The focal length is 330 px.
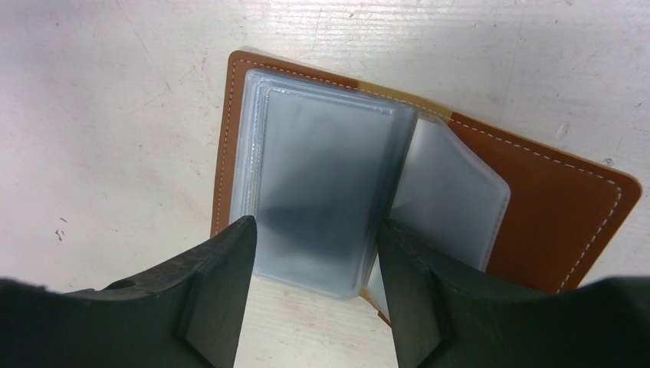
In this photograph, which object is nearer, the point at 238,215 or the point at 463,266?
the point at 463,266

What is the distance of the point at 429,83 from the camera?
133 mm

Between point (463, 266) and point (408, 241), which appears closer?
point (463, 266)

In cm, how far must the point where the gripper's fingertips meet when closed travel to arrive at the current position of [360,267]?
3.0

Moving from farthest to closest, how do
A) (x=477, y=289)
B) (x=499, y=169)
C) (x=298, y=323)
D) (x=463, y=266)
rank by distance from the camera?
(x=298, y=323)
(x=499, y=169)
(x=463, y=266)
(x=477, y=289)

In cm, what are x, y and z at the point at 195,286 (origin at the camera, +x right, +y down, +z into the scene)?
(-3.0, 2.4, 7.7)

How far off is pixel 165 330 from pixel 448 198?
99 mm

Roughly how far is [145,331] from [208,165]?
0.421 ft

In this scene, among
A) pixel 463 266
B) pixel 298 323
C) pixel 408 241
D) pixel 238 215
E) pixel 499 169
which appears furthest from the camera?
pixel 298 323

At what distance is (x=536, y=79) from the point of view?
0.123 meters

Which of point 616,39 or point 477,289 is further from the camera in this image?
point 616,39

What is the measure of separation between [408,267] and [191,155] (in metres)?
0.130

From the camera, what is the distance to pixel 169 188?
0.616 feet

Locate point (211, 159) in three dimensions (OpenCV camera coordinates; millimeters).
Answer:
(-58, -12, 174)

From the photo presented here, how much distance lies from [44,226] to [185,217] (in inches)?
4.79

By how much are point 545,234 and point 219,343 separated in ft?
0.436

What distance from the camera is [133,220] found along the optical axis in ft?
0.672

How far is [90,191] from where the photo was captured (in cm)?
20.5

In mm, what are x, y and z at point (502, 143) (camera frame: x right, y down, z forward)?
(72, -16, 132)

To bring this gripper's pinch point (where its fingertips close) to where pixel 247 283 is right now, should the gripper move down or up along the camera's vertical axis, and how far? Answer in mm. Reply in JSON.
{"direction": "down", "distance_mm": 21}

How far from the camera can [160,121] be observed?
0.568 feet

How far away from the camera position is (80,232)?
8.77 inches

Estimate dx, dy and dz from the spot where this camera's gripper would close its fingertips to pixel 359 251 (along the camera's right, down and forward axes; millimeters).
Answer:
(20, 13, 2)

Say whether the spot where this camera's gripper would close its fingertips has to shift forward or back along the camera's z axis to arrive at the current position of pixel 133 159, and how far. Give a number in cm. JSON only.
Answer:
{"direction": "forward", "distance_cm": 3.8}

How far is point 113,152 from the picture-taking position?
189mm

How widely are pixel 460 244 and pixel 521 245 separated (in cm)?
4.3

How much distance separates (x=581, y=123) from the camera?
124 millimetres
